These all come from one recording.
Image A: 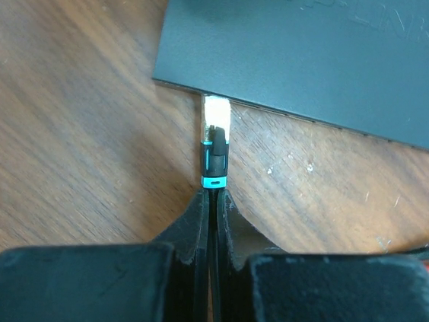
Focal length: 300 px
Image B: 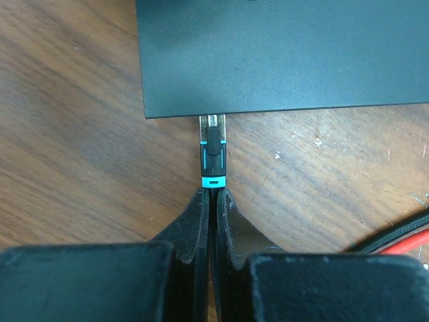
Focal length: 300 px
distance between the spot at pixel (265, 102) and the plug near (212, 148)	3.1 cm
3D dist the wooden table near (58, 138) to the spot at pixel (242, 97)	9.3 cm
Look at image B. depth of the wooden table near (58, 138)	14.6 cm
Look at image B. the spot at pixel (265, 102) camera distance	12.3 cm
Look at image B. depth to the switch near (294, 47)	12.0 cm
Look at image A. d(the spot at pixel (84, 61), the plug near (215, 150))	7.2 cm
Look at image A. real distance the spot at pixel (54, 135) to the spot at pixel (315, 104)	12.0 cm
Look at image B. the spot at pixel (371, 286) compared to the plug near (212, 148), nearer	the spot at pixel (371, 286)
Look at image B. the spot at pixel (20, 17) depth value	13.7 cm
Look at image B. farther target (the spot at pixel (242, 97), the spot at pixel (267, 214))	the spot at pixel (267, 214)
